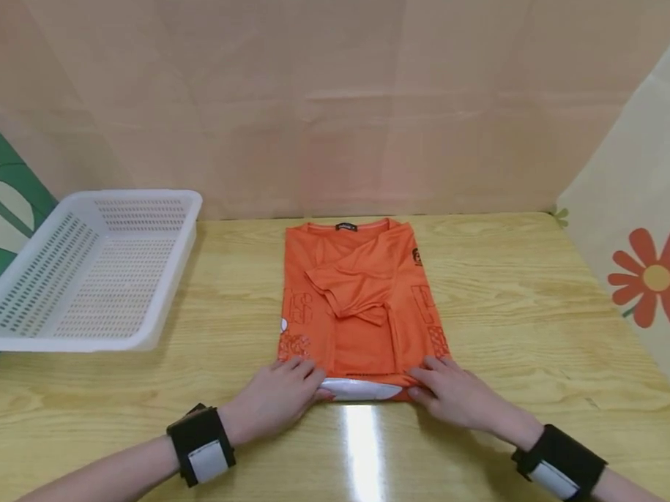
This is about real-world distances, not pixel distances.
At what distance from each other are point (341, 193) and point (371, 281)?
21.1cm

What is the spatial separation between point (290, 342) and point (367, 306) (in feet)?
0.467

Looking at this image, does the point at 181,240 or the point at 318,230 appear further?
the point at 318,230

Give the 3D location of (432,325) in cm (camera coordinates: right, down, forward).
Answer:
(15.3, 12.9, 55.5)

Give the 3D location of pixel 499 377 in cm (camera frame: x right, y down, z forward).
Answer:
(23.2, 19.8, 50.4)

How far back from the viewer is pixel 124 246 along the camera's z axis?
687 millimetres

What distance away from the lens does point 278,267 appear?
0.653 m

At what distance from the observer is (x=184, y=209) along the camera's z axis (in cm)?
66.4

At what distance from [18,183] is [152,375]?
43.5 centimetres

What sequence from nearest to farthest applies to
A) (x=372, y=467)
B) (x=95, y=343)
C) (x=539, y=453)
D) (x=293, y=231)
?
(x=539, y=453), (x=95, y=343), (x=293, y=231), (x=372, y=467)

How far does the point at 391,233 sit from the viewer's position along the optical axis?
2.284 feet

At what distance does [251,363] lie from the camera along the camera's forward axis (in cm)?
52.7

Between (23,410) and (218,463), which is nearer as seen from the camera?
(218,463)

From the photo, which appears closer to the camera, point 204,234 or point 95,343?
point 95,343

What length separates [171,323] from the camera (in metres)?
0.564

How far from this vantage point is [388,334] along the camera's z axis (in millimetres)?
549

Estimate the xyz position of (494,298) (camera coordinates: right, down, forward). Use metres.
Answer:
(0.270, 0.089, 0.605)

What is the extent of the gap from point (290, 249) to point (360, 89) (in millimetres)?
326

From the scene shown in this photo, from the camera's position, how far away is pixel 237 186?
65.9 centimetres

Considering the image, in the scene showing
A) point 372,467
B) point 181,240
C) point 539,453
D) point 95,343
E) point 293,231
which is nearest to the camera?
point 539,453

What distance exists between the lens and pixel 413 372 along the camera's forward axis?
465mm

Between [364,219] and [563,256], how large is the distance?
380 millimetres

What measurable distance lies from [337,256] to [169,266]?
29.3cm
